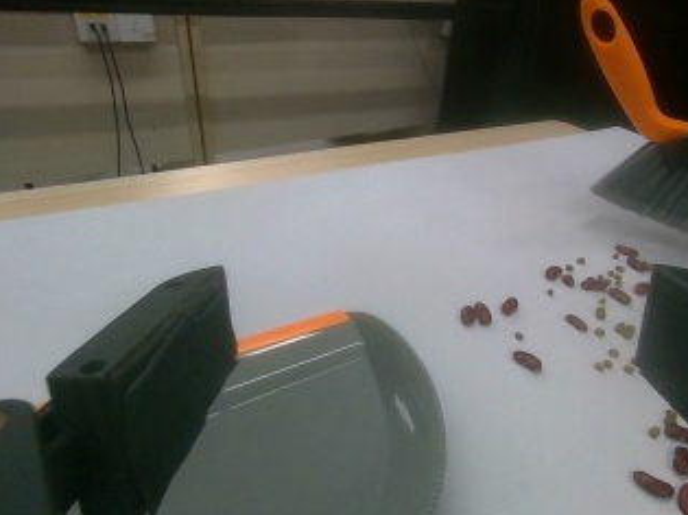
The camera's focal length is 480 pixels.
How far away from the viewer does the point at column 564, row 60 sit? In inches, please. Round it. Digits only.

50

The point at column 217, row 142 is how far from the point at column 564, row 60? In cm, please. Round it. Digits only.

106

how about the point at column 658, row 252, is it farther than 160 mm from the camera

yes

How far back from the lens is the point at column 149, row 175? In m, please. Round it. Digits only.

0.47

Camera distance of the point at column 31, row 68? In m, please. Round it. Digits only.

1.19

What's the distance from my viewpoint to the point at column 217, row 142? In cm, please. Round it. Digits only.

153

